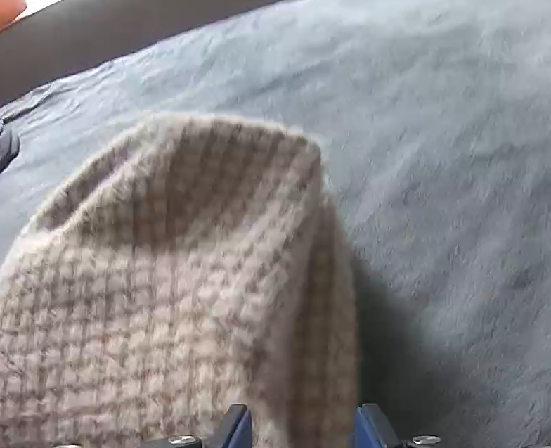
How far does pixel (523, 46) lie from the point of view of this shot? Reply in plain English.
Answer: About 53.1 centimeters.
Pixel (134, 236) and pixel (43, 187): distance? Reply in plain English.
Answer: Around 37.6 centimeters, point to point.
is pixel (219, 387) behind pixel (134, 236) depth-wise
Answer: No
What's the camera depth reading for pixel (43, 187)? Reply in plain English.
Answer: Close to 60.5 centimeters.
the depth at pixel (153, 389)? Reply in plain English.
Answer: Pixel (153, 389) sits about 22.9 centimeters away.
